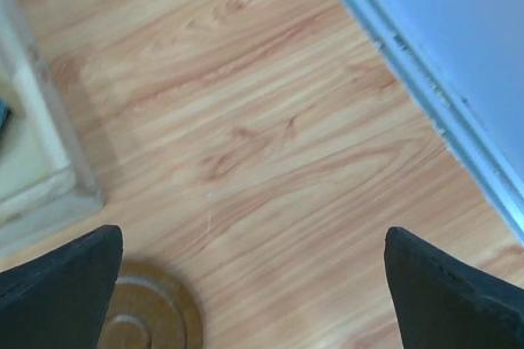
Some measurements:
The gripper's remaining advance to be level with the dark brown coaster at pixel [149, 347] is 3cm.
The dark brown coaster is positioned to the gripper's left.
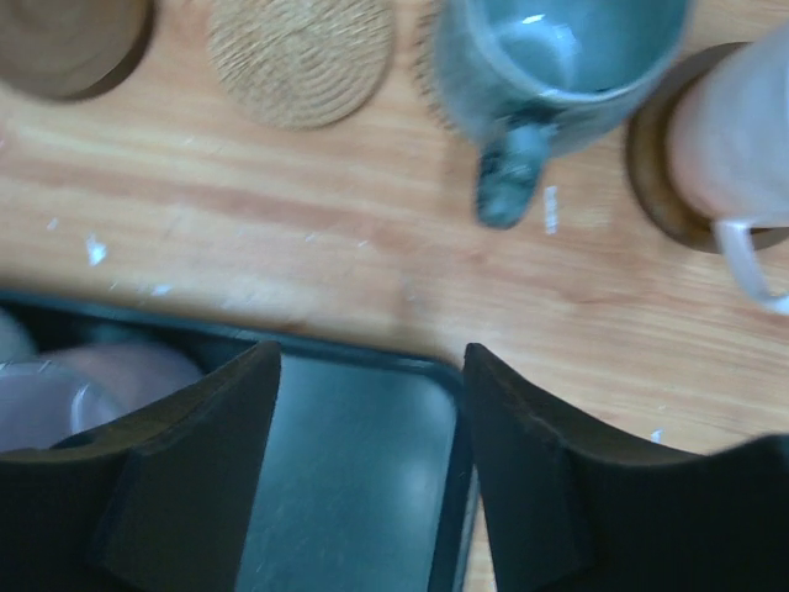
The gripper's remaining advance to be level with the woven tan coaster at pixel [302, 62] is 17cm.
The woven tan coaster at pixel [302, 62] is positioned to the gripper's left.
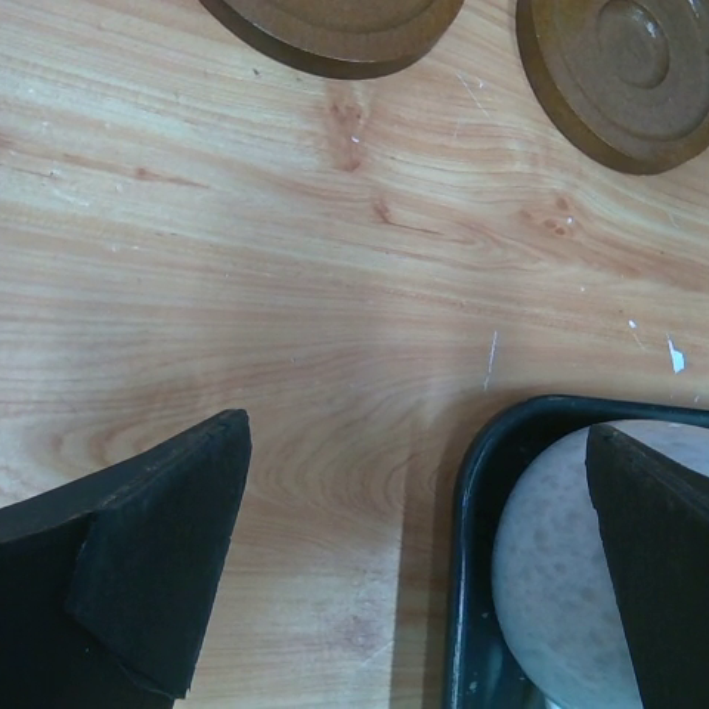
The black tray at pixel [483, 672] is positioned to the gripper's right.
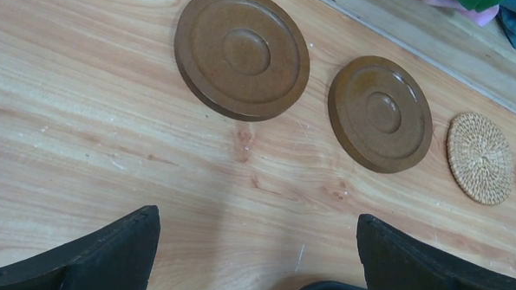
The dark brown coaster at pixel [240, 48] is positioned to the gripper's left.
